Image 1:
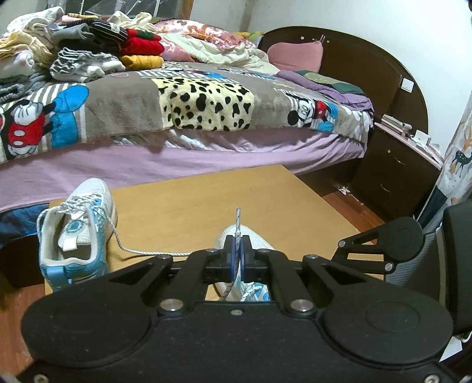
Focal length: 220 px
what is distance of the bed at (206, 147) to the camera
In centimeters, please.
approx. 60.9 cm
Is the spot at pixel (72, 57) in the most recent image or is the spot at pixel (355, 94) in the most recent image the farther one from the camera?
the spot at pixel (355, 94) in the most recent image
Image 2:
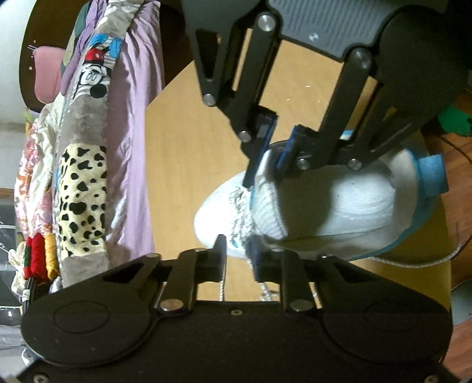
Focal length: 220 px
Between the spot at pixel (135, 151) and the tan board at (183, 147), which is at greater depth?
the spot at pixel (135, 151)
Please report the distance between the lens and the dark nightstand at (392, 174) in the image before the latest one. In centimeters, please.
approx. 102.3 cm
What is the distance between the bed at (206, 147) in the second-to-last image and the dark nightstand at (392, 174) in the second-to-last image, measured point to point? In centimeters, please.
approx. 105.5 cm
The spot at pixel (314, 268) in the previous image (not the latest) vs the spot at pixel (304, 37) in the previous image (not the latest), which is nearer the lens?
the spot at pixel (314, 268) in the previous image (not the latest)
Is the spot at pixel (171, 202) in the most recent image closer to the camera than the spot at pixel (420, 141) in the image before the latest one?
yep
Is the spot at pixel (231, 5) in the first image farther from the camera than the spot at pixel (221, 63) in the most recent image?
yep
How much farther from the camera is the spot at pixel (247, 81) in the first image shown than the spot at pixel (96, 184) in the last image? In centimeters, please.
29.1 cm
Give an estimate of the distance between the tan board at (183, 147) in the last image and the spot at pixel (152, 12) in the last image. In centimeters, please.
approx. 89.3 cm
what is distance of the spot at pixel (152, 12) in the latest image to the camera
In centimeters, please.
approx. 73.3 cm
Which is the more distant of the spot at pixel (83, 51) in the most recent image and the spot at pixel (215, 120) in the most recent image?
the spot at pixel (83, 51) in the most recent image
